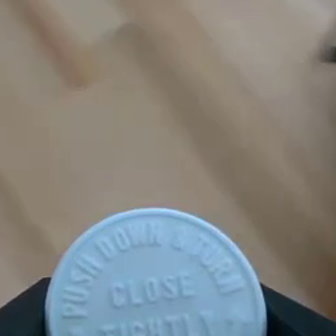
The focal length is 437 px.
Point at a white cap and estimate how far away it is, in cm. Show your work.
Location: (155, 315)
Edges: (46, 320), (265, 320)
Span in pixels = 265 − 46 = 219 px
Physical span ≈ 4.3 cm
Depth = focal length × physical span ÷ span in pixels = 437 × 4.3 ÷ 219 = 8.6 cm
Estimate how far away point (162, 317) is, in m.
0.09
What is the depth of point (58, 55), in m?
0.29
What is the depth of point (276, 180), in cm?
26.3
